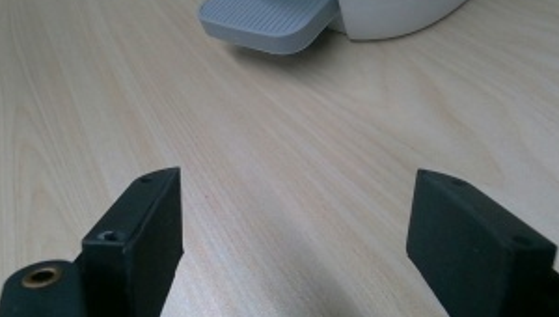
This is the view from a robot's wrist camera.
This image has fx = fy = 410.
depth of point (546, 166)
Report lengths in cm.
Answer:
14.5 centimetres
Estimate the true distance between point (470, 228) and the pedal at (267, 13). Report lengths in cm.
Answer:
14.2 centimetres
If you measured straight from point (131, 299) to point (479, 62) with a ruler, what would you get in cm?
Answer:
16.9 centimetres
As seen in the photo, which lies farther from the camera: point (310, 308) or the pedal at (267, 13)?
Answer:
The pedal at (267, 13)
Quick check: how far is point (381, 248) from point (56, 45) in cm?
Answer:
27.1 centimetres
